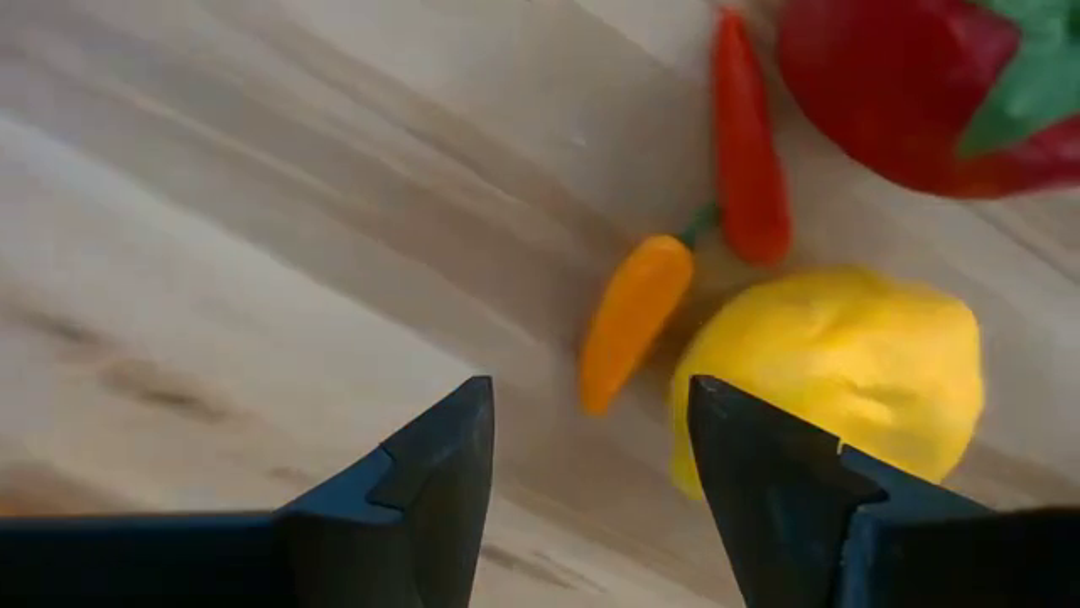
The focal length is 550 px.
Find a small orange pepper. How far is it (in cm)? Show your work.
Pixel: (628, 318)
Endpoints: (609, 282), (667, 320)
Size in the image = √((667 − 609)² + (320 − 282)²) = 69 px
Real size ≈ 1.7 cm
Distance = focal length × real size / size in the image = 550 × 1.7 / 69 = 13.6 cm
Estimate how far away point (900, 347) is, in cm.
11.1
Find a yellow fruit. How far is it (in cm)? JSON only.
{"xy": [853, 375], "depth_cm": 11.1}
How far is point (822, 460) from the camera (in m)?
0.070
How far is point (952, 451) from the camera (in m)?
0.115
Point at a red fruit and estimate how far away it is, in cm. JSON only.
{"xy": [920, 76], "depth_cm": 8.1}
